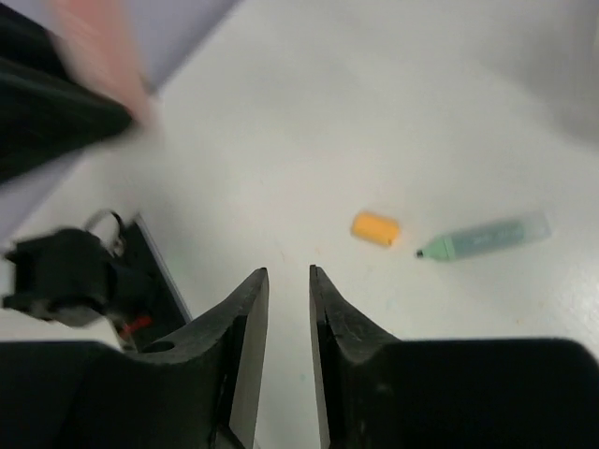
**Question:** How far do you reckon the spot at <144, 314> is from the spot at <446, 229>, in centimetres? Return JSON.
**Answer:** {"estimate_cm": 34.7}

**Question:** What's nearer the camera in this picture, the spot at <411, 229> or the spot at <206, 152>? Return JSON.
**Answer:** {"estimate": "spot at <411, 229>"}

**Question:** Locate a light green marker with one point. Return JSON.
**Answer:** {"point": [482, 238]}

